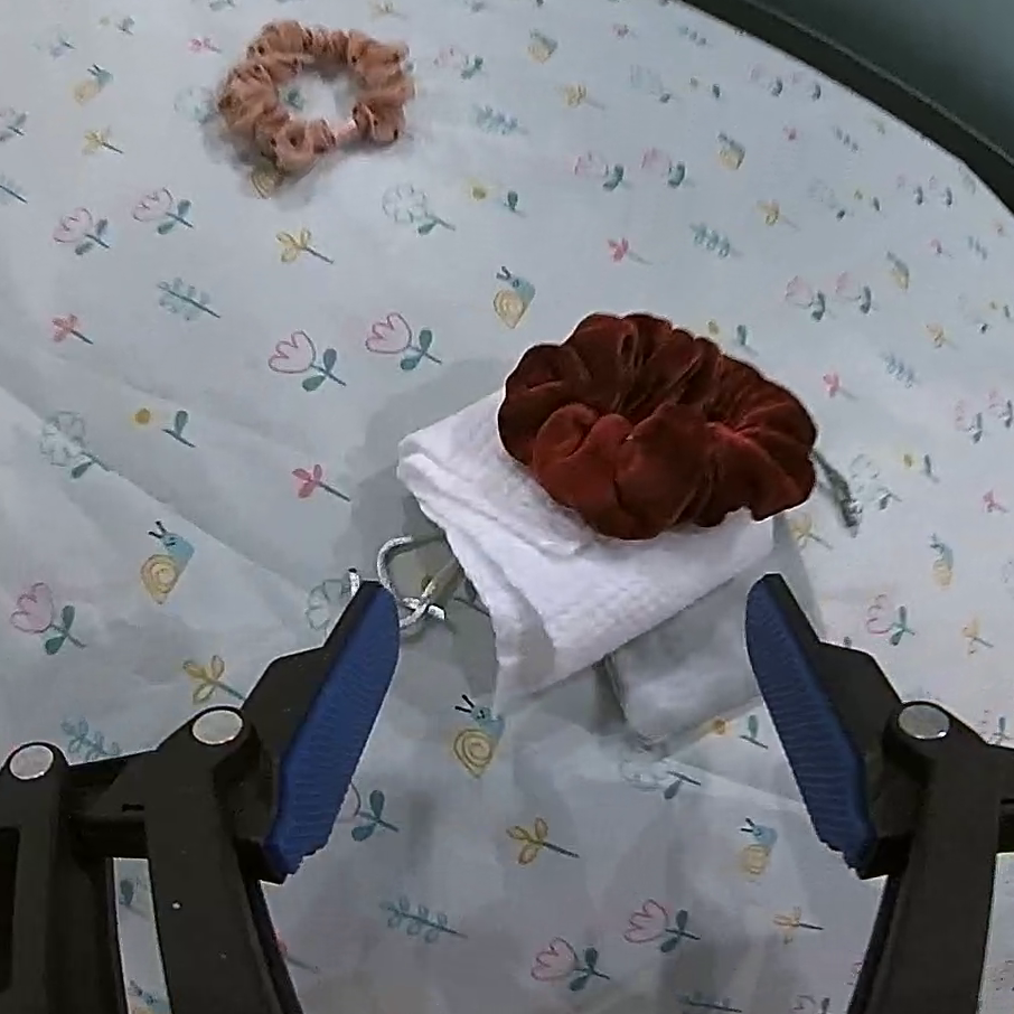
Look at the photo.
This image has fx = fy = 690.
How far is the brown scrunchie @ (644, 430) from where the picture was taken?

Approximately 6.4in.

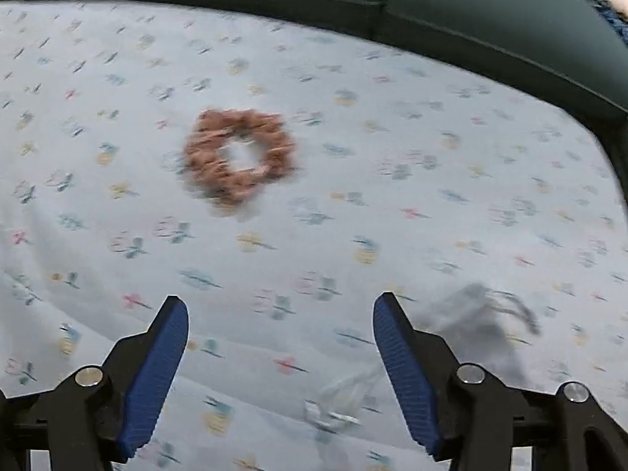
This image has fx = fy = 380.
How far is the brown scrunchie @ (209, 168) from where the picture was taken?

Approximately 9.8in.

